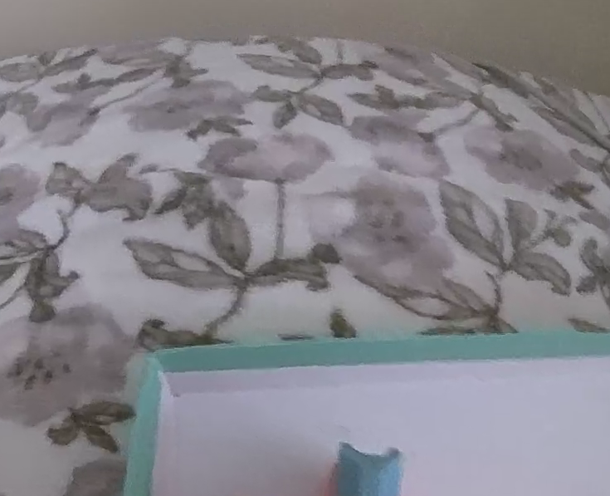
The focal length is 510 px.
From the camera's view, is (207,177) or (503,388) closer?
(503,388)

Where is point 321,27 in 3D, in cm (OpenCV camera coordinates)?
(1.9, -19.2, 41.3)

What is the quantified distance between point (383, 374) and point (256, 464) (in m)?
0.06

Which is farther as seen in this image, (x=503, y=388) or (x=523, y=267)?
(x=523, y=267)

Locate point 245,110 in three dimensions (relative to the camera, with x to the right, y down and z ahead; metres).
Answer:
(-0.034, -0.086, 0.308)

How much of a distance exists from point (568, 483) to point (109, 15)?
1.520 feet

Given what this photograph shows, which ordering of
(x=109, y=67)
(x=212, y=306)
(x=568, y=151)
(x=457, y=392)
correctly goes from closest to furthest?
(x=457, y=392)
(x=212, y=306)
(x=568, y=151)
(x=109, y=67)

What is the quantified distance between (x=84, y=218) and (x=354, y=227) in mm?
135

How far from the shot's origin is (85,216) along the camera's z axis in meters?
0.24

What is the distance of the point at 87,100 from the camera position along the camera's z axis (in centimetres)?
32.2

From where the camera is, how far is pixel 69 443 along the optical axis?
169 mm

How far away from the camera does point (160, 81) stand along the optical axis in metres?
0.33

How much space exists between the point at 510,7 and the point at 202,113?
0.28 m

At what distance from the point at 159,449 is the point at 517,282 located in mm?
178

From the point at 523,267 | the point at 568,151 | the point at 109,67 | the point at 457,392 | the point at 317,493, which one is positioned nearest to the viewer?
the point at 317,493

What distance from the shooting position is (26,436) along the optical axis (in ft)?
0.56

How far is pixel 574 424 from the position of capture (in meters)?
0.18

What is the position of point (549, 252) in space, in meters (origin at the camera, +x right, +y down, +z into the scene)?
(0.126, -0.004, 0.245)

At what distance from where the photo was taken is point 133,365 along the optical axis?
0.630ft

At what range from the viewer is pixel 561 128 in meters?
0.33

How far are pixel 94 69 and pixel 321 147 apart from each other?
0.20 metres

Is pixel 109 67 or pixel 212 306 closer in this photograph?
pixel 212 306

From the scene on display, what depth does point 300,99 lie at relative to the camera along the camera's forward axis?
31.9cm
